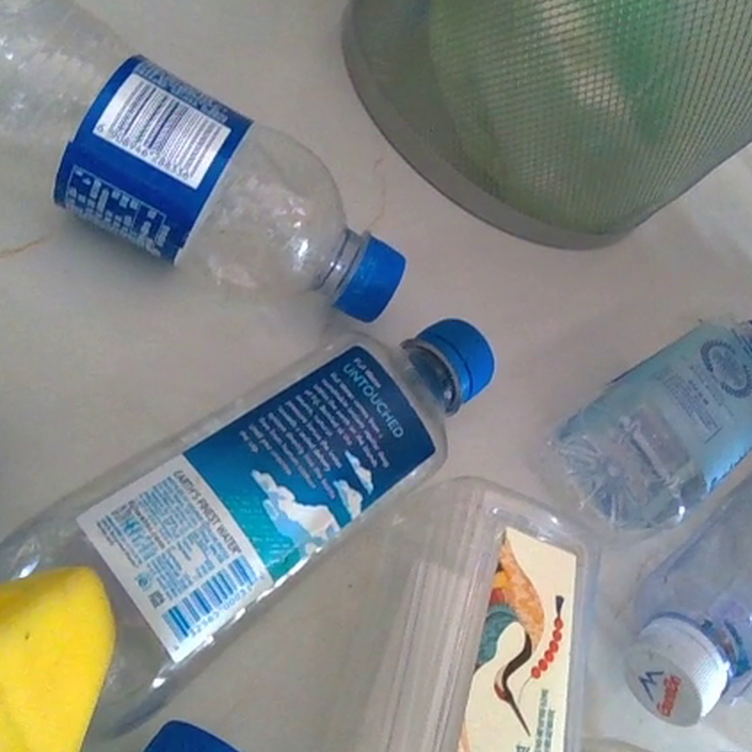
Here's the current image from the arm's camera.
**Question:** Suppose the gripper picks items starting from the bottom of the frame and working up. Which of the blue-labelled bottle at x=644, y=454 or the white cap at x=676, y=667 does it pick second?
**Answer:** the blue-labelled bottle

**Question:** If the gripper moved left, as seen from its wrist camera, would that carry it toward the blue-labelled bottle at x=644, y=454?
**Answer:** no

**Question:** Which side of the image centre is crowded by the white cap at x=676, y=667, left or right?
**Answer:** right

